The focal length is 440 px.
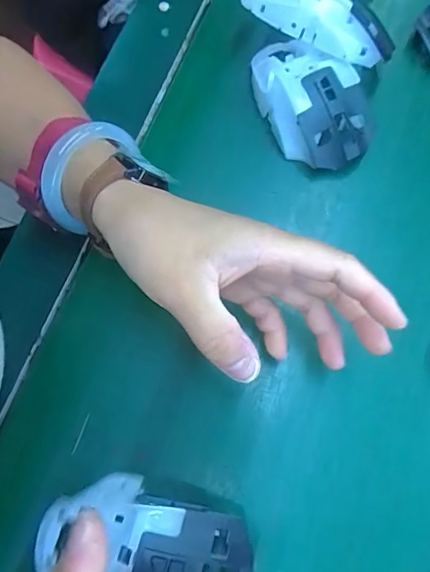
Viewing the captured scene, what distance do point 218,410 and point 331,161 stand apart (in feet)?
0.632

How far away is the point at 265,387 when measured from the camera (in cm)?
28.5

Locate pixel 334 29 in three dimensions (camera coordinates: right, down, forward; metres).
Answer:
(0.084, -0.179, 0.301)

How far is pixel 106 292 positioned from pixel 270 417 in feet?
0.461

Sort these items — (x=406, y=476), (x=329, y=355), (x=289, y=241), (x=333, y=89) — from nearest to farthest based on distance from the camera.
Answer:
(x=289, y=241) < (x=329, y=355) < (x=406, y=476) < (x=333, y=89)

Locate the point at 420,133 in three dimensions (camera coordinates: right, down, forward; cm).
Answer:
(16.5, -12.2, 34.3)

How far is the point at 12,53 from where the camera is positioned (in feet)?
1.002

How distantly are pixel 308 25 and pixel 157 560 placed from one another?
346 mm

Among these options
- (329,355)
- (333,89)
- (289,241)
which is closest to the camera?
(289,241)

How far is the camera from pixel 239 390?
11.47 inches

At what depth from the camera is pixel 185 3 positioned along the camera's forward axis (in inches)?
14.42

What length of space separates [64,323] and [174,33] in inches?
9.93

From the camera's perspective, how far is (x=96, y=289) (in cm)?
31.1

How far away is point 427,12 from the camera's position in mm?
345

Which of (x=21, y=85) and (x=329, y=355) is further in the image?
(x=21, y=85)

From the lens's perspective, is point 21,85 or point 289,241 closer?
point 289,241

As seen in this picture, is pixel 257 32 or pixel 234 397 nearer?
pixel 234 397

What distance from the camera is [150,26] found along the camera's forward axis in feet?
1.272

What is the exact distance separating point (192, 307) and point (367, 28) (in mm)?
252

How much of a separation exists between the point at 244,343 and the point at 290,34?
0.793 ft

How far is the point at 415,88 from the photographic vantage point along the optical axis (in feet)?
1.144

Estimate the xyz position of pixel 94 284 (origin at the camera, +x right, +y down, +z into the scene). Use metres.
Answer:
(-0.084, -0.001, 0.311)

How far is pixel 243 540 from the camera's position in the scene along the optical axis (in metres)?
0.245
